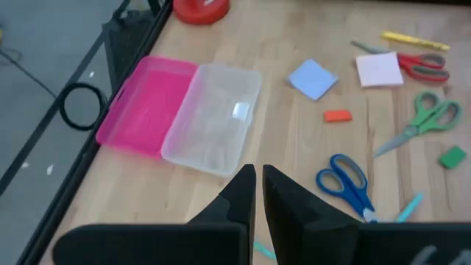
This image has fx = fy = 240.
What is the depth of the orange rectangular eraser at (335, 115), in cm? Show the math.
Actual size ≈ 5.0 cm
Edges: (324, 115), (351, 115)
Size in the image = 351 - 324 = 27 px
Depth = focal length × actual size / size in the image = 240 × 5.0 / 27 = 44.4 cm
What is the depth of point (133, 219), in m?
0.39
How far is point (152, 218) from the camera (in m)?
0.39
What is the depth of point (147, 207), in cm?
39.6
